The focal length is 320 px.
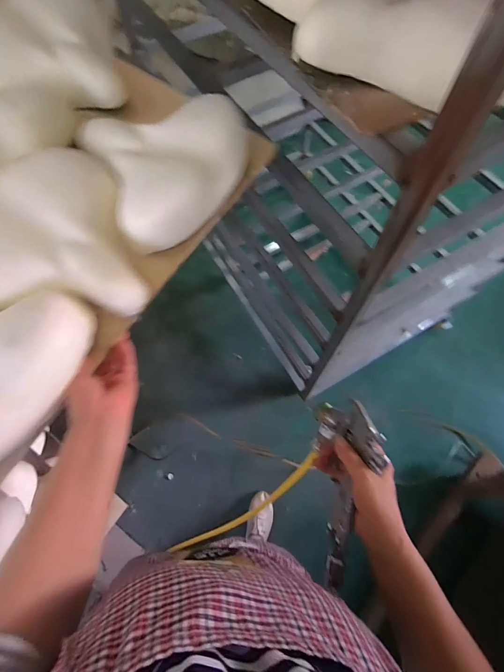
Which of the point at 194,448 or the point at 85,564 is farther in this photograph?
the point at 194,448

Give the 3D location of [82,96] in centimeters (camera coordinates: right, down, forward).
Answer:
(-25.8, -36.4, 48.6)

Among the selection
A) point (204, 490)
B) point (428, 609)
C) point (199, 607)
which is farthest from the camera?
point (204, 490)

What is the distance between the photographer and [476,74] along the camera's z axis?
9.46 inches

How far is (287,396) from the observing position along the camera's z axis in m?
1.333

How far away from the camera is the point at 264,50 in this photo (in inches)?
16.77

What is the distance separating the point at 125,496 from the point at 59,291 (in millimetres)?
1056

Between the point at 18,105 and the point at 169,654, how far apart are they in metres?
0.654

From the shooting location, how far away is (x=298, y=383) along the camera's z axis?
1.217 meters

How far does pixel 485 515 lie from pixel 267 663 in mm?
1183

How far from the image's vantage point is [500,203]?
2.079 feet

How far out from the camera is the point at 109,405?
383mm

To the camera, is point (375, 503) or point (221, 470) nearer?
point (375, 503)

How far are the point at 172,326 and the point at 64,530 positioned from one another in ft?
3.430

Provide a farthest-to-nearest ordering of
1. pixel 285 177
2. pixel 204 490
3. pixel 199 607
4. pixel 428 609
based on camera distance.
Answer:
pixel 204 490
pixel 285 177
pixel 428 609
pixel 199 607

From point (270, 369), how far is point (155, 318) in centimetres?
52.6

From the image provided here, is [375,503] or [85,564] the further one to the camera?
[375,503]

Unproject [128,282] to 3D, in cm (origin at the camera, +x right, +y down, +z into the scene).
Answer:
(-16.7, -7.2, 43.1)

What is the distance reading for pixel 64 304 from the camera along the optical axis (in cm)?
39.5

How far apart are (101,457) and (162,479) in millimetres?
999

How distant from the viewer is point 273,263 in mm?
924

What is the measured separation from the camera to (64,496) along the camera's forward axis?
0.321 meters

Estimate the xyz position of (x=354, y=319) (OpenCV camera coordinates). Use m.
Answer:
(0.194, -0.031, 0.604)
